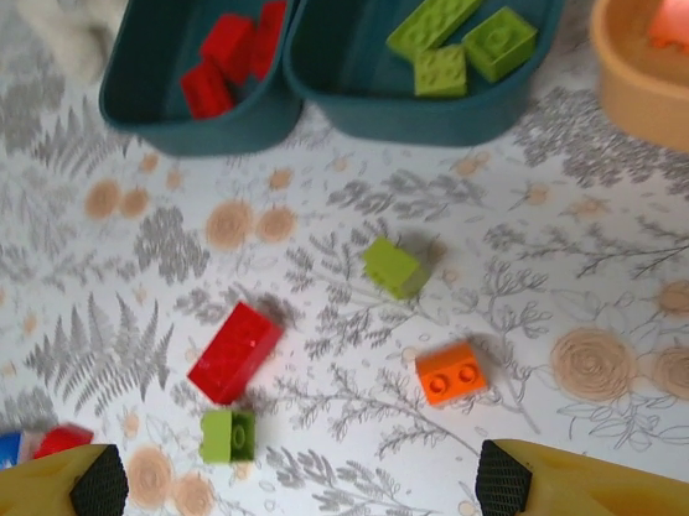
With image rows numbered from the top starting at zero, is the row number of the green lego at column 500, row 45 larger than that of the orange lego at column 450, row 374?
no
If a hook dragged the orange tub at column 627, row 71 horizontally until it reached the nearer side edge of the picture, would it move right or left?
right
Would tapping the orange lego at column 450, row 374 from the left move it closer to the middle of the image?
no
